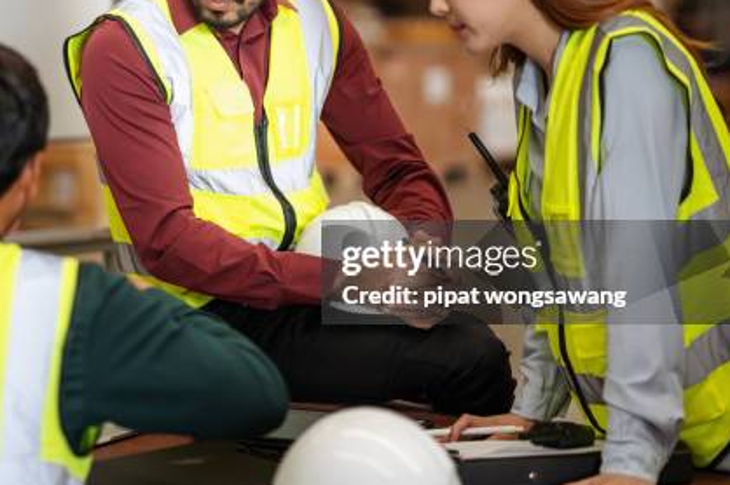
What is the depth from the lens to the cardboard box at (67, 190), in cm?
484.0
